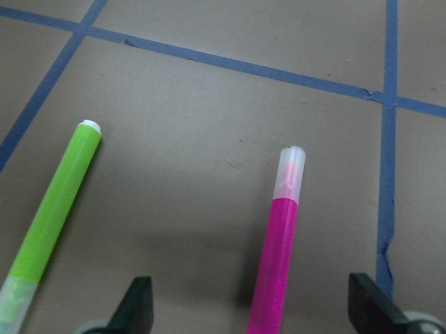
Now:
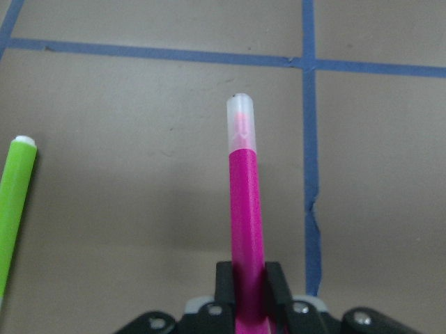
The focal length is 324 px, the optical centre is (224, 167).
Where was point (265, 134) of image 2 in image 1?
[339, 163]
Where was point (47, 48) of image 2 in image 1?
[125, 42]
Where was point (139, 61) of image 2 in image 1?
[216, 69]
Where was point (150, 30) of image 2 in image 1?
[230, 42]
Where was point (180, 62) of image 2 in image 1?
[256, 77]
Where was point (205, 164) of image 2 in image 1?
[272, 183]
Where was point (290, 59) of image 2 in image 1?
[370, 92]
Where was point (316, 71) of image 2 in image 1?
[397, 108]
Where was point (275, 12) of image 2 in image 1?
[358, 44]
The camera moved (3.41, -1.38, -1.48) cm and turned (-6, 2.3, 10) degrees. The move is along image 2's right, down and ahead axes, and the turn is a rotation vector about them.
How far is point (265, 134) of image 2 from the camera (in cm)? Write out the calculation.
Match in image 1: (339, 163)
Lens distortion: small
With the camera's turn undone = (339, 163) rotated by (6, -2.3, -10) degrees = (320, 111)
Disparity in x = 320 − 265 = 55 px
Pixels from centre = 320 − 224 = 96 px
Depth = (focal length × move right − pixels from centre × move ahead) ÷ disparity = (324 × 3.41 − 96 × (-1.48)) ÷ 55 = (1104.84 − (-142.08)) ÷ 55 = 1246.92 ÷ 55 = 22.7 cm
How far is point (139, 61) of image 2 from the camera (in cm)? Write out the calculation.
Match in image 1: (216, 69)
Lens distortion: small
With the camera's turn undone = (216, 69) rotated by (6, -2.3, -10) degrees = (182, 35)
Disparity in x = 182 − 139 = 43 px
Pixels from centre = 182 − 224 = -42 px
Depth = (focal length × move right − pixels from centre × move ahead) ÷ disparity = (324 × 3.41 − (-42) × (-1.48)) ÷ 43 = (1104.84 − 62.16) ÷ 43 = 1042.68 ÷ 43 = 24.2 cm
